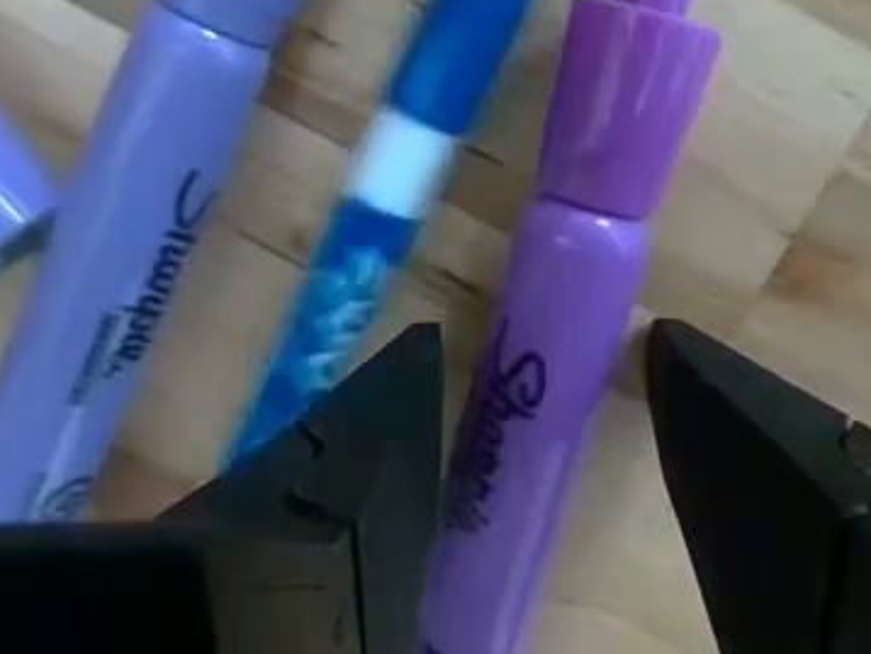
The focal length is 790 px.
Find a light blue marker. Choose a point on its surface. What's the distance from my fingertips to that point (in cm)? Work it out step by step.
Where the fingertips would meet: pixel (558, 348), depth ≈ 10.9 cm
Light blue marker: pixel (461, 42), depth ≈ 9.5 cm
Forward = object depth - fingertip depth = 9.5 - 10.9 = -1.4 cm
Right of the fingertips ≈ -1.3 cm
Down from the fingertips ≈ -3.9 cm
Distance = √(forward² + right² + down²) = √((-1.4)² + (-1.3)² + (-3.9)²) = 4.3 cm
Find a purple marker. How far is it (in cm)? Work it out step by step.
Location: (641, 57)
Edges: (504, 299), (624, 331)
Apparent span = √((624 - 504)² + (331 - 299)²) = 124 px
Real span ≈ 1.5 cm
Depth = focal length × real span / apparent span = 790 × 1.5 / 124 = 9.6 cm
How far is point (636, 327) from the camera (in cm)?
11.0
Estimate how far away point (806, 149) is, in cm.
10.3
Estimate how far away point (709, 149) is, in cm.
10.5
